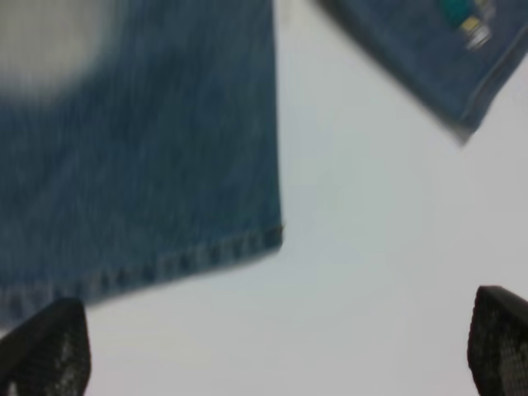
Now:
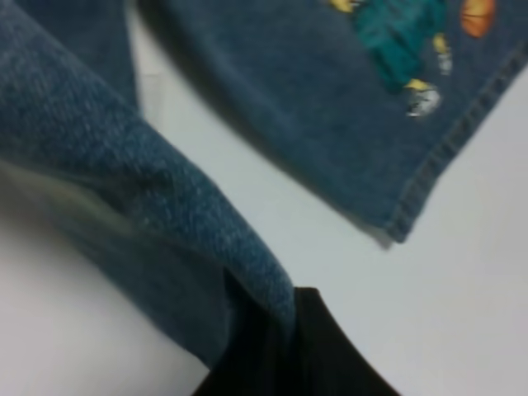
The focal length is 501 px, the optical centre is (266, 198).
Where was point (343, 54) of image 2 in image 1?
out of view
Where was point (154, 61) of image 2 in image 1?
out of view
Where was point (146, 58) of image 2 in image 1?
out of view
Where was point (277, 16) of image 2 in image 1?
out of view
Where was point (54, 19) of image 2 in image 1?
out of view
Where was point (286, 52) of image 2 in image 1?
out of view
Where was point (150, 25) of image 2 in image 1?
out of view
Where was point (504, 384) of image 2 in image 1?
out of view
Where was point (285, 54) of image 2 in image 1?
out of view
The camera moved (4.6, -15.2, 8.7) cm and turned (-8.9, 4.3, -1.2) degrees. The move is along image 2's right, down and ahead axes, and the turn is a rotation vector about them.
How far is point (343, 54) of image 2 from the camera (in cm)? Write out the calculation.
In image 1: out of view, so can't triangulate
Estimated depth ≈ 27.3 cm
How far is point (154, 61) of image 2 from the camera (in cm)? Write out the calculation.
In image 1: out of view, so can't triangulate
Estimated depth ≈ 22.6 cm
